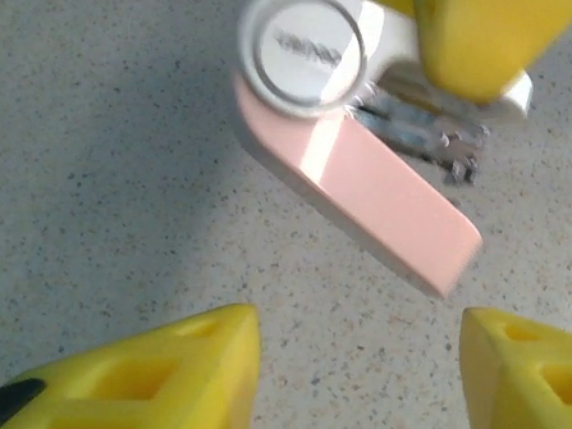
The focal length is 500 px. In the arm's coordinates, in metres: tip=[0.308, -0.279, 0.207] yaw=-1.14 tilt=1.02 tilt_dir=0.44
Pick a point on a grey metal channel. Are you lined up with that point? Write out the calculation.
Grey metal channel: at (428, 124)
Spot straight below the gripper: (364, 409)
Offset right in the picture ≈ 0.014 m
Offset up in the picture ≈ 0.039 m
Picture right, in the arm's axes = (cos(yaw), sin(yaw)) = (cos(-1.14), sin(-1.14)) = (0.418, -0.909)
Picture up, in the arm's axes = (-sin(yaw), cos(yaw)) = (0.909, 0.418)
Move = offset right · picture right + offset up · picture up = 0.014 · (0.418, -0.909) + 0.039 · (0.909, 0.418) = (0.041, 0.004) m
Target = tip + move = (0.308, -0.279) + (0.041, 0.004) = (0.349, -0.275) m
Length of the move = √(0.041² + 0.004²) = 0.041 m
Lined up (within 0.02 m)? 0.041 ≥ 0.02, so no
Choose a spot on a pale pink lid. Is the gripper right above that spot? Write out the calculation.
Pale pink lid: at (365, 182)
Spot straight below the gripper: (364, 409)
Offset right in the picture ≈ 0.001 m
Offset up in the picture ≈ 0.024 m
Picture right, in the arm's axes = (cos(yaw), sin(yaw)) = (cos(-1.14), sin(-1.14)) = (0.418, -0.909)
Picture up, in the arm's axes = (-sin(yaw), cos(yaw)) = (0.909, 0.418)
Move = offset right · picture right + offset up · picture up = 0.001 · (0.418, -0.909) + 0.024 · (0.909, 0.418) = (0.022, 0.009) m
Target = tip + move = (0.308, -0.279) + (0.022, 0.009) = (0.330, -0.270) m
Length of the move = √(0.022² + 0.009²) = 0.024 m
Lined up (within 0.02 m)? 0.024 ≥ 0.02, so no
